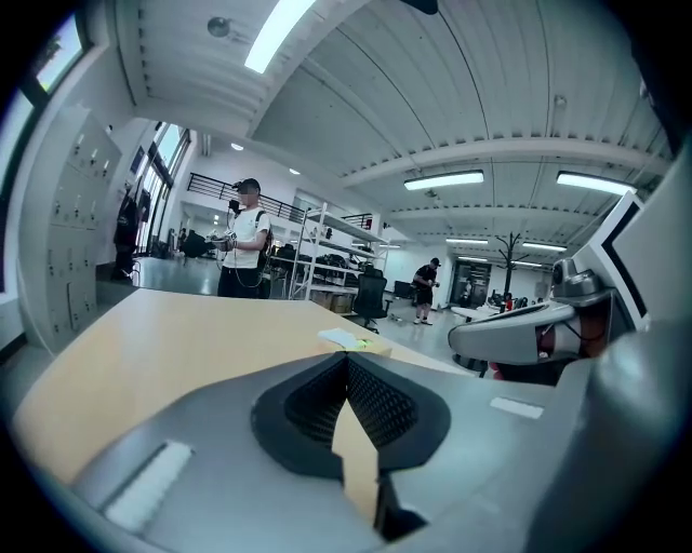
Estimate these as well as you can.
Depth comparison between the point at x=463, y=311 and the tissue box at x=356, y=342: which is farther? the point at x=463, y=311
Is the point at x=349, y=301 farther from the camera than the point at x=408, y=210? True or false? false
At what distance from the camera does the point at x=354, y=164 appear? ~2.50 metres
depth of the point at x=482, y=283 ~4.74 metres
Please give distance of the point at x=408, y=210 from the point at x=482, y=283. ~3.87 metres
Please tell me the depth of the point at x=483, y=196 as seen from the camera. ~2.29 metres
